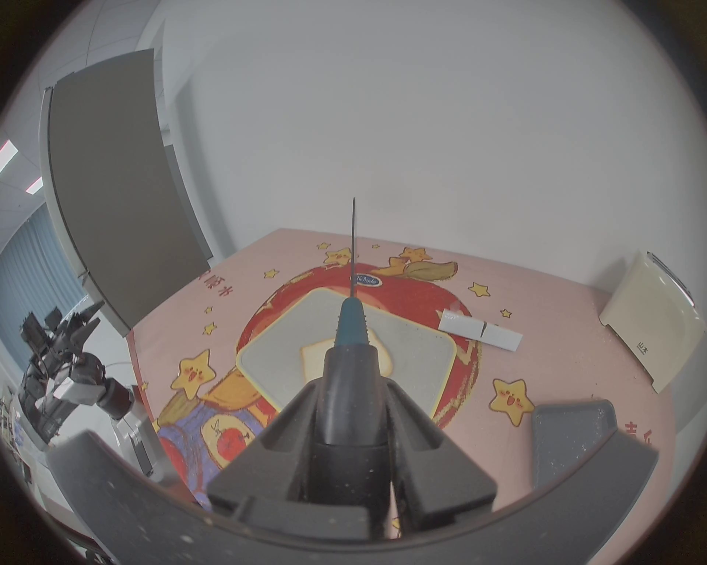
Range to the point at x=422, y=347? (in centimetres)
Approx. 23.7 centimetres.
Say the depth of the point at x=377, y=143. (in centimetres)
Approx. 37.0 centimetres.
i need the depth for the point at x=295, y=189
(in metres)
Approx. 0.548 metres.
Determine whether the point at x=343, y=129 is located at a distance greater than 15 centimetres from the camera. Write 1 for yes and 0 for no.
1
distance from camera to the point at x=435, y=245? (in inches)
Approx. 17.4 inches.
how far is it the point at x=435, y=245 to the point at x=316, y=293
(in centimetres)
Approx. 30.7 centimetres.
